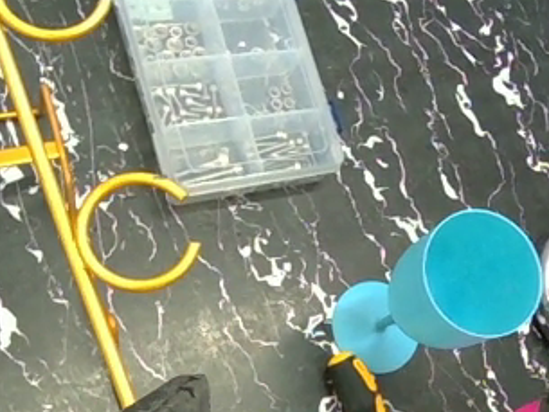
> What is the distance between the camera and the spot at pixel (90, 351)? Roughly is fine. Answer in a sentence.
The camera sees the spot at pixel (90, 351) at a depth of 54 cm.
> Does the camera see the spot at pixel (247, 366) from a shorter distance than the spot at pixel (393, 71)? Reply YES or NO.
YES
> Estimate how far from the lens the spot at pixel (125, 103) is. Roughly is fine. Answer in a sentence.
From where the picture was taken, the spot at pixel (125, 103) is about 62 cm away.
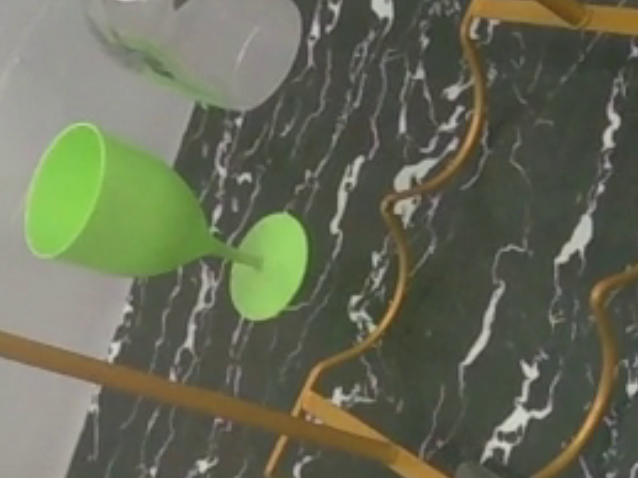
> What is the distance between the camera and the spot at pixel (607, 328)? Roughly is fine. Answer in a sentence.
The camera sees the spot at pixel (607, 328) at a depth of 52 cm.
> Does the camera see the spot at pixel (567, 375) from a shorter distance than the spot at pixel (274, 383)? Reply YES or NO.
YES
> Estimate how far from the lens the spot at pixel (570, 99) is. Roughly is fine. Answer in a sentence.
From where the picture was taken, the spot at pixel (570, 99) is about 59 cm away.
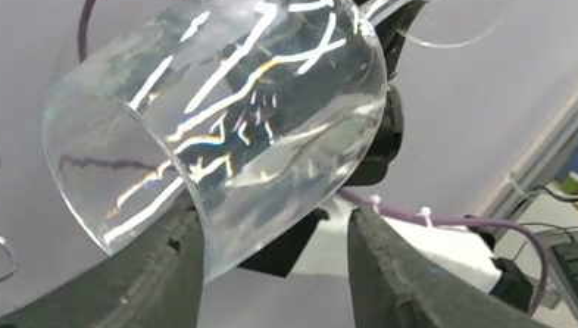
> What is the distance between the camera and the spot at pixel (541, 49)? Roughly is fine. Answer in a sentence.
The camera sees the spot at pixel (541, 49) at a depth of 80 cm.
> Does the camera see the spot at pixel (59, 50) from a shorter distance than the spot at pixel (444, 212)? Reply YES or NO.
YES
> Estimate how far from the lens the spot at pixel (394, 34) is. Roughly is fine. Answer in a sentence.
From where the picture was taken, the spot at pixel (394, 34) is about 29 cm away.
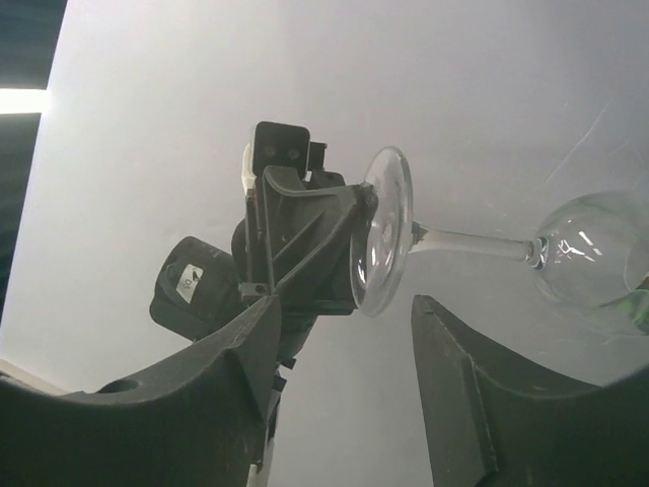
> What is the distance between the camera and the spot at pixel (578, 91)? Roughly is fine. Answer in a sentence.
The camera sees the spot at pixel (578, 91) at a depth of 45 cm.
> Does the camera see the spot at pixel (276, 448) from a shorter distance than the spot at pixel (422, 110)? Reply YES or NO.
NO
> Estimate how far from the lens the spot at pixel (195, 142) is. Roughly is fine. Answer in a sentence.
From where the picture was taken, the spot at pixel (195, 142) is about 58 cm away.
